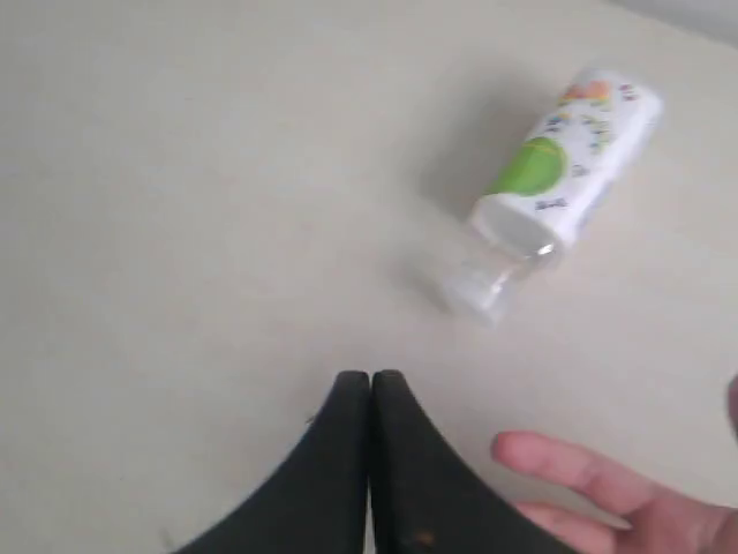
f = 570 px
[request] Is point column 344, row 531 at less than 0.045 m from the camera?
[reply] No.
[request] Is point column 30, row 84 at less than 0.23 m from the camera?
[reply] No.
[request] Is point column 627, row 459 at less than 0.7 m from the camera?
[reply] Yes.
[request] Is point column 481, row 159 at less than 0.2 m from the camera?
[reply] No.
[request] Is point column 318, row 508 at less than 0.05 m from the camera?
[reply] No.
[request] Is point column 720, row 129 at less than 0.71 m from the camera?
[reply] Yes.
